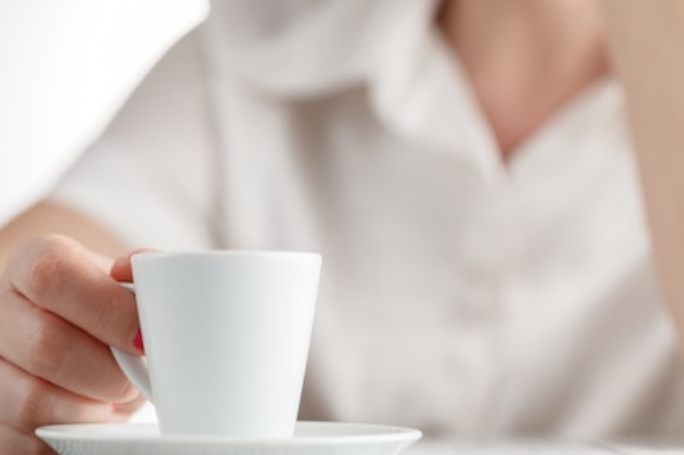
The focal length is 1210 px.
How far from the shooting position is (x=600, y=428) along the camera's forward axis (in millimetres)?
1251

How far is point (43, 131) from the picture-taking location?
407 cm

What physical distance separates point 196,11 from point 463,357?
3.13 metres

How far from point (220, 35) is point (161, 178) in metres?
0.18

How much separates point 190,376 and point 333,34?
828 mm

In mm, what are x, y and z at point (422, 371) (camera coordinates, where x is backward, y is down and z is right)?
(-1262, 150, 84)

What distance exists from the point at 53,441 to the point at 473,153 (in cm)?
81

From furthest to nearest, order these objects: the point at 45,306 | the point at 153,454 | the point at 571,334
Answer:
the point at 571,334 > the point at 45,306 > the point at 153,454

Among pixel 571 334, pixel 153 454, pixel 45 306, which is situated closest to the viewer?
pixel 153 454

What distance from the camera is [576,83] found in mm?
1369

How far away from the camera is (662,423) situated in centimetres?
128

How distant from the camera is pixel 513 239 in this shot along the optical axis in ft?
4.14

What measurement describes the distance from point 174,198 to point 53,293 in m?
0.73

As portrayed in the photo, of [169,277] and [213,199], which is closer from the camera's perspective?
[169,277]

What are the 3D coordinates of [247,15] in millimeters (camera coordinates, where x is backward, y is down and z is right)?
(-1359, -236, -105)

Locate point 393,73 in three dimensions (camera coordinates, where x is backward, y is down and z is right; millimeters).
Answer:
(-1261, -159, 54)

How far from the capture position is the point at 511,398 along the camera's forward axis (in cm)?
126

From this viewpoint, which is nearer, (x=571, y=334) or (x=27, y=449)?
(x=27, y=449)

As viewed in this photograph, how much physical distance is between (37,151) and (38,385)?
3601 millimetres

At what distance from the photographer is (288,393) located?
1.77 feet

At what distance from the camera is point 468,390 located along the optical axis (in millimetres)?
1250

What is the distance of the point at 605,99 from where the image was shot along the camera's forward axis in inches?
50.5

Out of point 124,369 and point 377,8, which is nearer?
point 124,369
